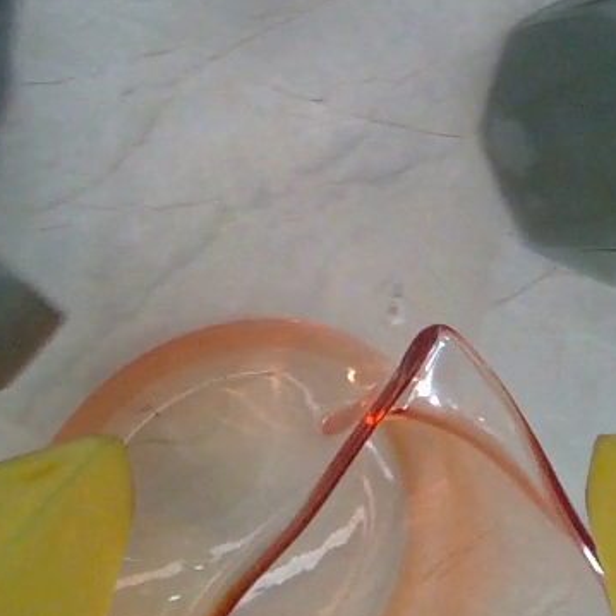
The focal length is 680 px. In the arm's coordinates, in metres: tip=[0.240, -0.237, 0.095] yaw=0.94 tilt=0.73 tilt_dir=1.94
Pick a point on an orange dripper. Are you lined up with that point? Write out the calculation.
Orange dripper: at (246, 455)
Going straight down, the gripper lands at: (219, 405)
Offset right in the picture ≈ 0.007 m
Offset up in the picture ≈ -0.012 m
Picture right, in the arm's axes = (cos(yaw), sin(yaw)) = (cos(0.94), sin(0.94)) = (0.590, 0.808)
Picture up, in the arm's axes = (-sin(yaw), cos(yaw)) = (-0.808, 0.590)
Move = offset right × picture right + offset up × picture up = 0.007 × (0.590, 0.808) + (-0.012) × (-0.808, 0.590) = (0.014, -0.001) m
New position = tip + move = (0.240, -0.237) + (0.014, -0.001) = (0.254, -0.238) m
Length of the move = √(0.014² + (-0.001)²) = 0.014 m
Lined up (within 0.02 m)? 0.014 < 0.02, so yes
